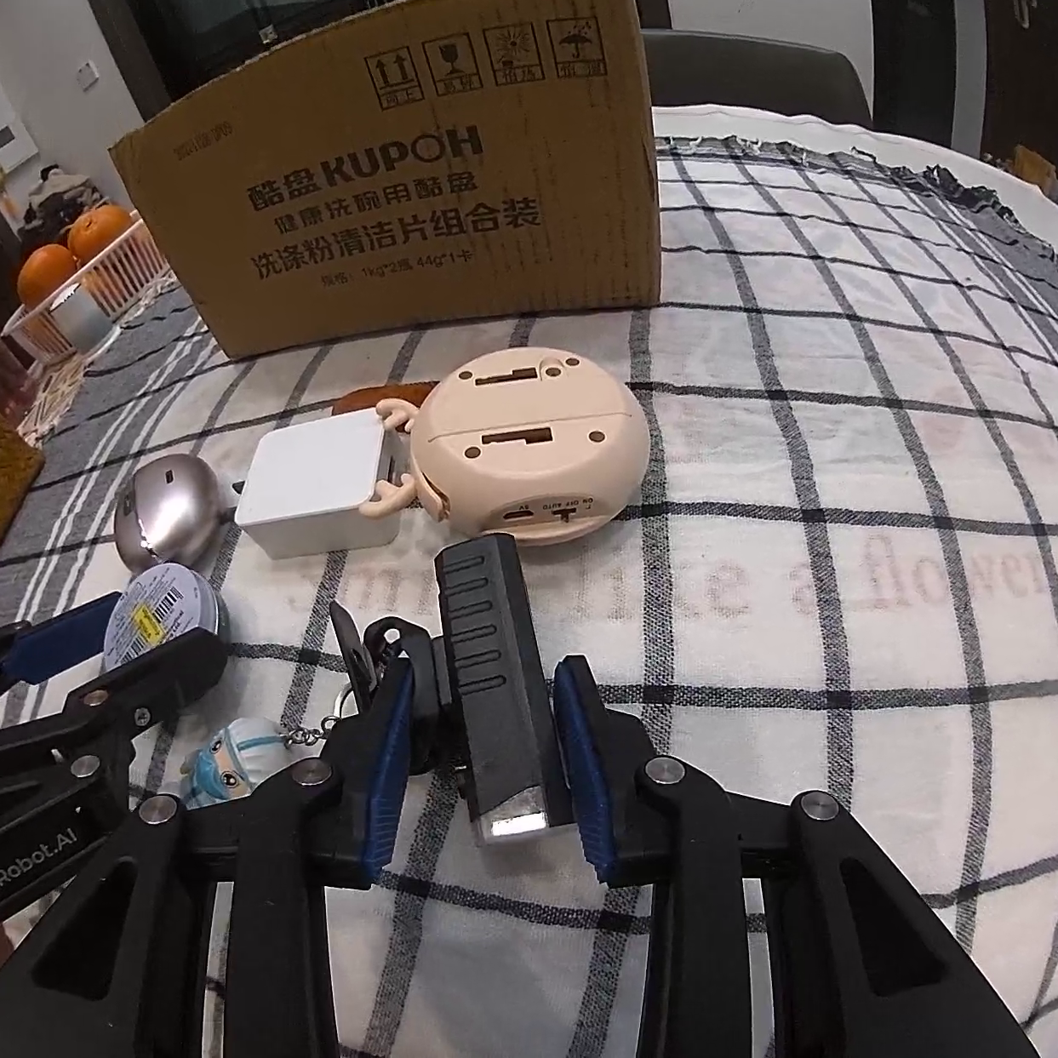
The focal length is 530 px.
If the white charger were slid sideways to the farther side edge of the photo, which edge would it reach, left or right? Answer: right
If x were measured rightward from the left edge, which of the white charger and the image centre would have the higher x, the centre or the object? Answer: the centre
